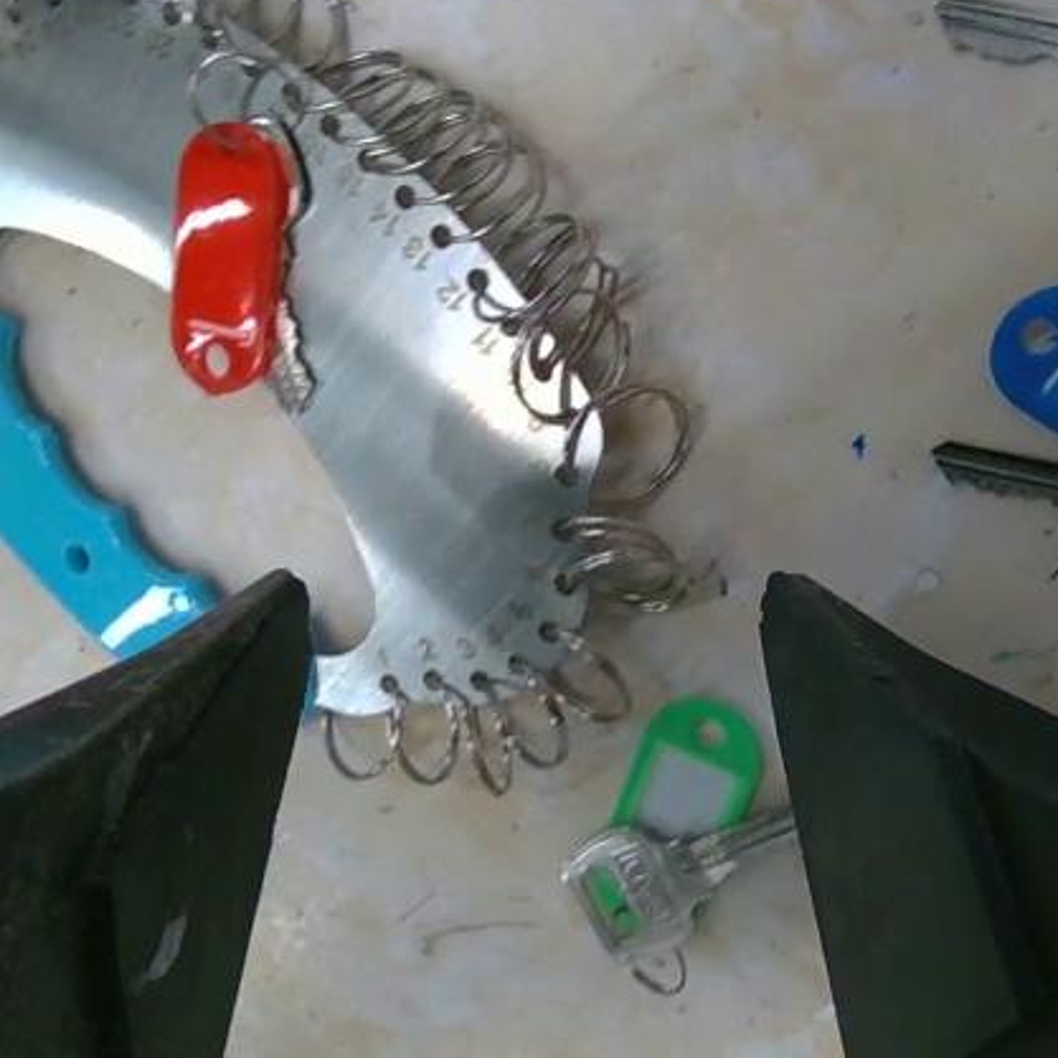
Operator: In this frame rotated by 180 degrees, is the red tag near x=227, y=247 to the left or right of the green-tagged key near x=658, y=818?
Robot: Right
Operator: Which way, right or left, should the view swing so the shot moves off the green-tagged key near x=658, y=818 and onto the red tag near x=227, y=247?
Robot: Left
